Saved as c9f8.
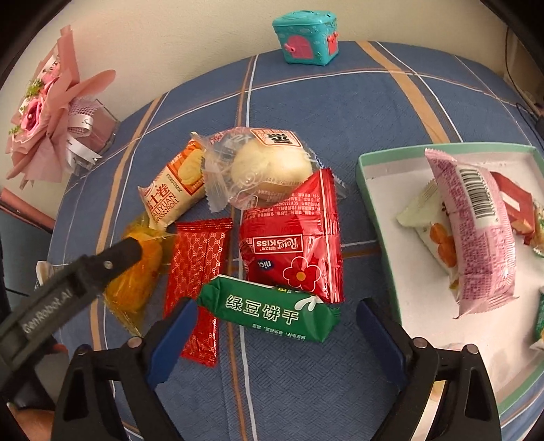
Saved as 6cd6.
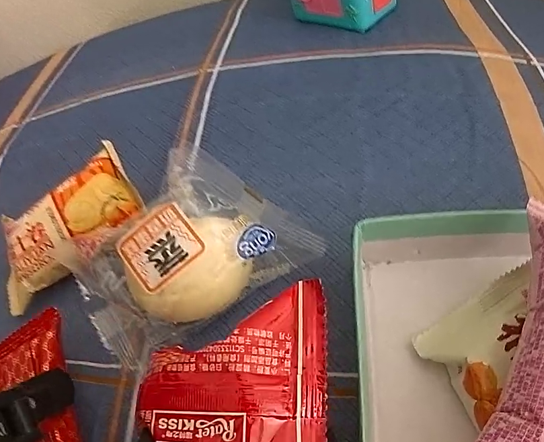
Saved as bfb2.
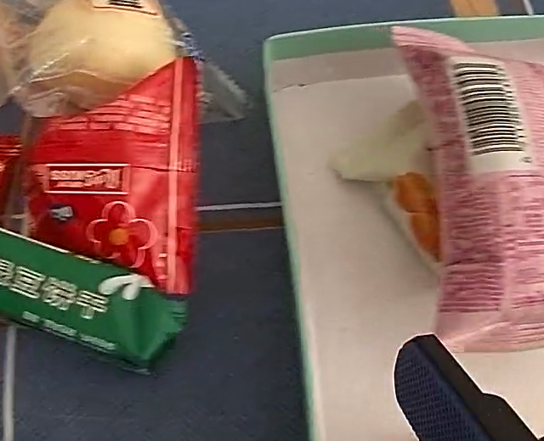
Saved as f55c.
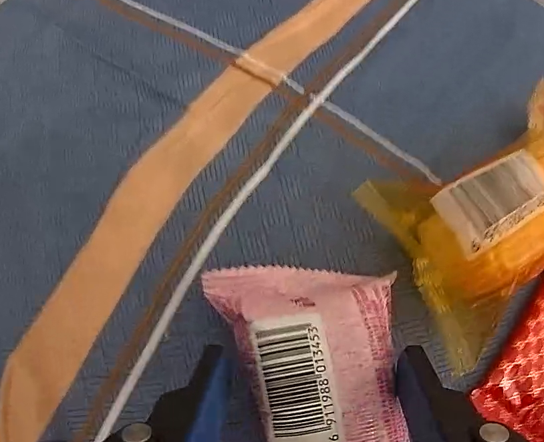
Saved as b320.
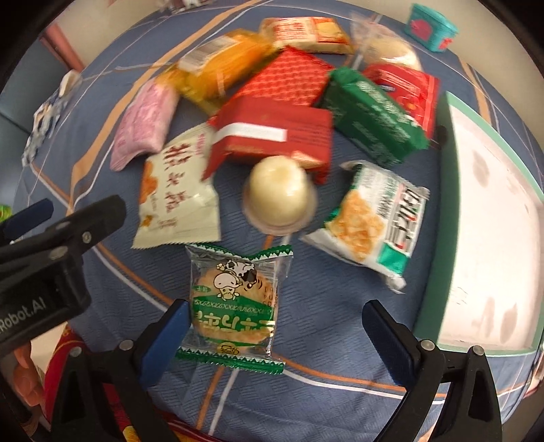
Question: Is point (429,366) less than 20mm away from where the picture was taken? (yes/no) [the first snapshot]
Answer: no

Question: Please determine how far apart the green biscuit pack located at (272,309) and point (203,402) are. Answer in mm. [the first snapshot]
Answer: 122mm

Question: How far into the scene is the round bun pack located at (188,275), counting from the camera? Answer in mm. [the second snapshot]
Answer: 155mm

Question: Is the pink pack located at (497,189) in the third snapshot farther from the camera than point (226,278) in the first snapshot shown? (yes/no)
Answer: yes

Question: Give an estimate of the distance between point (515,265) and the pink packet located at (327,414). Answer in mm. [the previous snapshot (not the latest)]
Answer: 76mm

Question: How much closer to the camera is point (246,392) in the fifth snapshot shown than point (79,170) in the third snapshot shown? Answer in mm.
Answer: 46mm

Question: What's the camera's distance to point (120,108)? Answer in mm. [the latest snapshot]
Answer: 151mm

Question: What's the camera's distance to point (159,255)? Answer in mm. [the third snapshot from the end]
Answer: 150mm

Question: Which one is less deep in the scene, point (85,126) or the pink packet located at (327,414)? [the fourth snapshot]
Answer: the pink packet located at (327,414)

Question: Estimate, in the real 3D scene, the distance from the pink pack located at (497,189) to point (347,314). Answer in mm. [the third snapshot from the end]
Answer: 69mm

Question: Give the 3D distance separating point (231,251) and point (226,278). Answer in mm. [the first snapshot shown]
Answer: 56mm

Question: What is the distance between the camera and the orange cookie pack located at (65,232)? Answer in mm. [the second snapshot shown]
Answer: 200mm

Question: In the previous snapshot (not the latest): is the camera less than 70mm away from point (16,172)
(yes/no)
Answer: no

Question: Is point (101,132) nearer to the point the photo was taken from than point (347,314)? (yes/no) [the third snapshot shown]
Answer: yes

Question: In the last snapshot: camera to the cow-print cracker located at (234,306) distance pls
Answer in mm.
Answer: 97mm

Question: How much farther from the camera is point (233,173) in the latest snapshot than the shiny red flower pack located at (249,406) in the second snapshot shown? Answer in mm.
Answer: 32mm

